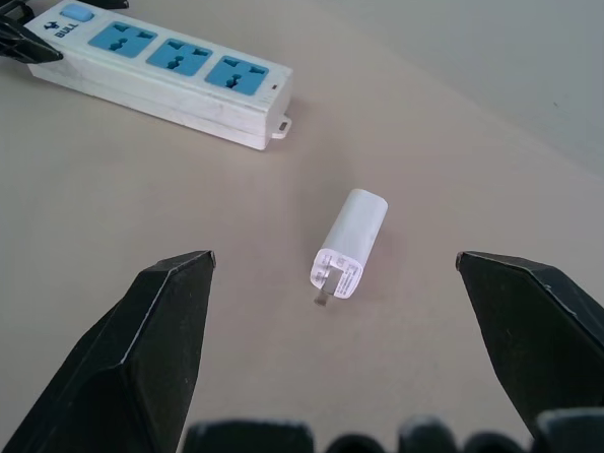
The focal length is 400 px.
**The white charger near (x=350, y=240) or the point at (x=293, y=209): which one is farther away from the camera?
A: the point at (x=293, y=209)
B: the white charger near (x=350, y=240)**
A

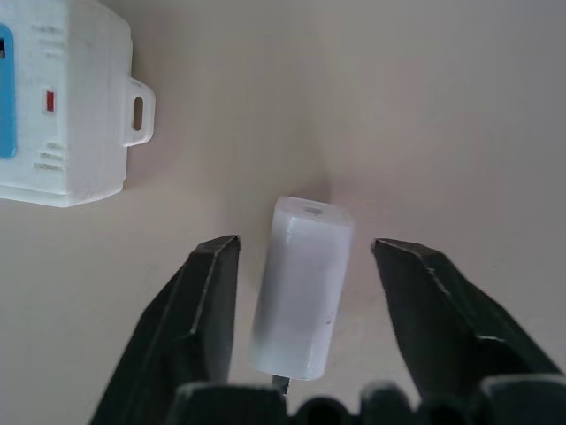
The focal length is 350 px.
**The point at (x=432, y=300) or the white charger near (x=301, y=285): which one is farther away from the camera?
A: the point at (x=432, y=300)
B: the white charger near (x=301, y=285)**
B

